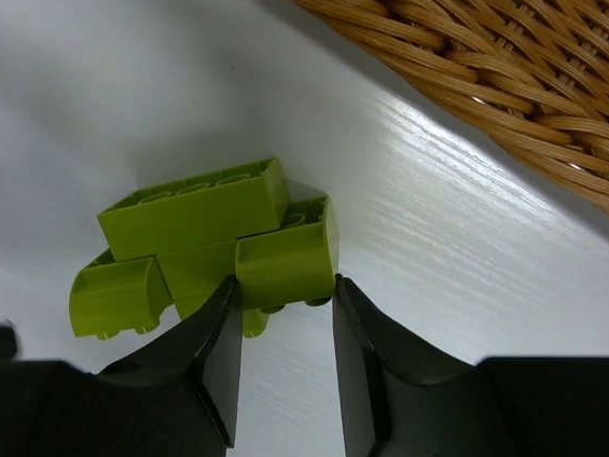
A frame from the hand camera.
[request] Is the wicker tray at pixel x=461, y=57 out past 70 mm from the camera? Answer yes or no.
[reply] yes
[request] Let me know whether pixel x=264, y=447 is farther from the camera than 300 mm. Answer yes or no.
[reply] no
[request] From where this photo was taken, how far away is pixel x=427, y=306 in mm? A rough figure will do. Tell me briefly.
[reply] 182 mm.
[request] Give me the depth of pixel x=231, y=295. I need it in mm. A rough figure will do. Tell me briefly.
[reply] 123 mm.
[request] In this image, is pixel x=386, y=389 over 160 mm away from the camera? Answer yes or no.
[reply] no
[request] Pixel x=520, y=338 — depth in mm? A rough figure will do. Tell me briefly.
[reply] Pixel x=520, y=338 sits about 183 mm away.
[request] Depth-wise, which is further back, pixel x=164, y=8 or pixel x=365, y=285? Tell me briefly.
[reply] It would be pixel x=365, y=285.
